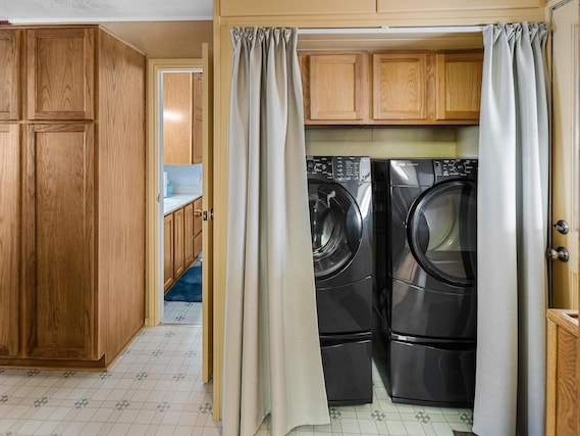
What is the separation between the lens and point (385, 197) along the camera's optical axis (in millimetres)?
2218

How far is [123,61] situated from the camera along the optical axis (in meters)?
2.76

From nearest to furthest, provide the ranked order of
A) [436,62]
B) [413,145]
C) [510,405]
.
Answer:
[510,405]
[436,62]
[413,145]

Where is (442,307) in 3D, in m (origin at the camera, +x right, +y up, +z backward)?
(0.83, -0.49, -2.18)

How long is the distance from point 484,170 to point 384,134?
3.09 ft

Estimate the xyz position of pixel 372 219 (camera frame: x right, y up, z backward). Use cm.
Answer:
(47, -1, -228)

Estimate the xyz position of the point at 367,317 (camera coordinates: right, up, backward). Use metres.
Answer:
(0.43, -0.55, -2.19)

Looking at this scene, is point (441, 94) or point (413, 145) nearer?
point (441, 94)

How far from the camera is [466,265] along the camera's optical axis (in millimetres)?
2182

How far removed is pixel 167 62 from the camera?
126 inches

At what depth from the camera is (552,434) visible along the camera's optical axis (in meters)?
1.49

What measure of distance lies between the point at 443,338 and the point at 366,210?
0.82 meters

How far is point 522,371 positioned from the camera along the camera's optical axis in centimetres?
195

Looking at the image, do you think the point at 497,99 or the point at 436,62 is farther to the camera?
the point at 436,62

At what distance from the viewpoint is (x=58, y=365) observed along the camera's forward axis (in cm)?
257

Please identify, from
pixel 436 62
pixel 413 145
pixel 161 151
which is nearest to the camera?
pixel 436 62

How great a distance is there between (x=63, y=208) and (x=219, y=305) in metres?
1.24

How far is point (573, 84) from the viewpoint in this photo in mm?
1777

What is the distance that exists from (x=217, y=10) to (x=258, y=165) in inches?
32.2

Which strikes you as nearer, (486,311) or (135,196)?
(486,311)

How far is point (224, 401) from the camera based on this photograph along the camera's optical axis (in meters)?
1.90

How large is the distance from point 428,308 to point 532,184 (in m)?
0.82

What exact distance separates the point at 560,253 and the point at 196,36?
9.65 feet
